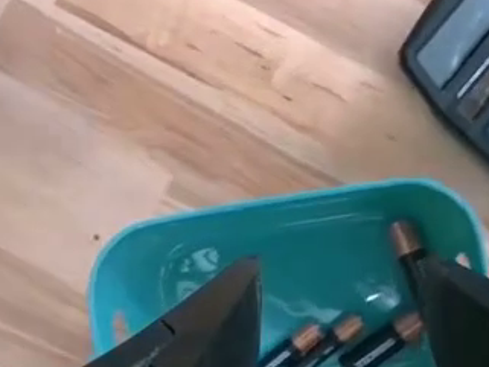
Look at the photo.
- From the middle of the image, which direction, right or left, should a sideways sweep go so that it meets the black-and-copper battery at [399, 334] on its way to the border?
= right
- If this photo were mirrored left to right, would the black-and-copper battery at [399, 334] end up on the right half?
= no
